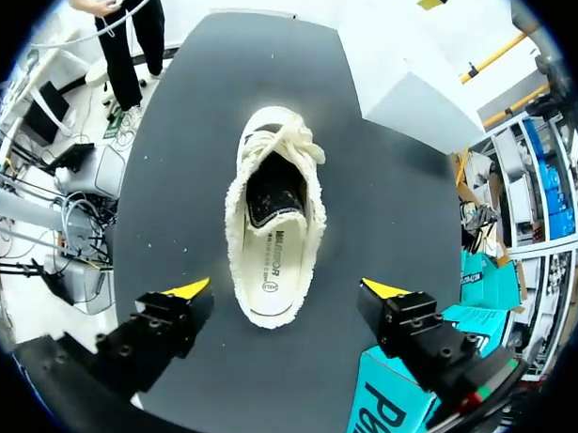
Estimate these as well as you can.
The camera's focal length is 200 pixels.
Query: What depth would a depth sensor at the camera report for pixel (421,77)? No need to be exact.
Result: Approx. 7 in
Query: Out of pixel (330,239) and pixel (400,309), which one is the farther away?
Result: Pixel (330,239)
Query: For this image, is the camera closer to pixel (184,269) or not, when compared with pixel (366,221)? True or false?
Result: True
Query: Tell me how far into the scene pixel (342,333) sits, measured from the camera. No need to be exact.
Result: Approx. 10 in
Query: What's the camera depth reading for pixel (358,206)? No need to be exact.
Result: Approx. 11 in
Query: Tell me how far it is between pixel (421,77) and pixel (330,239). No need to be exact.
Result: Approx. 11 in
